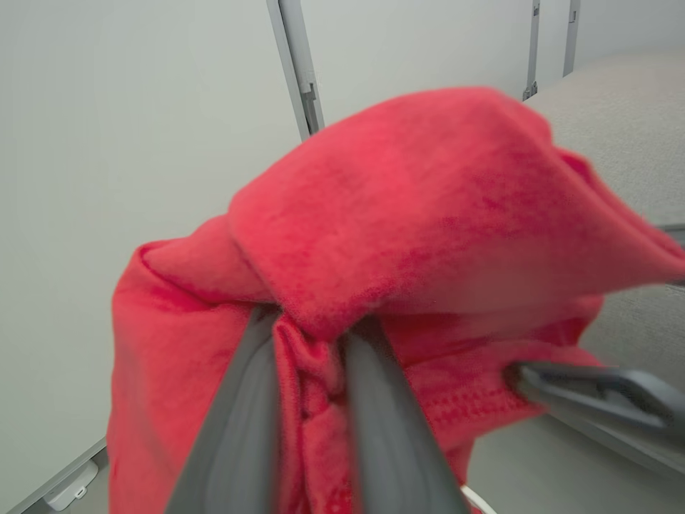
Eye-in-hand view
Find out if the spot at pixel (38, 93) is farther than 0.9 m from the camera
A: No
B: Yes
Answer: A
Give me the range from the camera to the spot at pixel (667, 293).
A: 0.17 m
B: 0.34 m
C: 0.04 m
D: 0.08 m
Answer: B
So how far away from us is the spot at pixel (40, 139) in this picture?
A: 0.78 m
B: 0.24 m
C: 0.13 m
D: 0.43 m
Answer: D
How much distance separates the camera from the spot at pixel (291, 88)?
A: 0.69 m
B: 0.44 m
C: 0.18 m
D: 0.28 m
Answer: A
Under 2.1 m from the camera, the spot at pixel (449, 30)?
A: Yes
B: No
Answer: A
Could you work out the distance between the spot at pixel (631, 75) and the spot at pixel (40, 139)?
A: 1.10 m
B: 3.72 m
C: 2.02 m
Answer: A
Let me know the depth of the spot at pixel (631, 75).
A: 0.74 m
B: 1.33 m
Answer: A
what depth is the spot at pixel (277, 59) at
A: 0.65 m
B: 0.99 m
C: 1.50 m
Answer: A
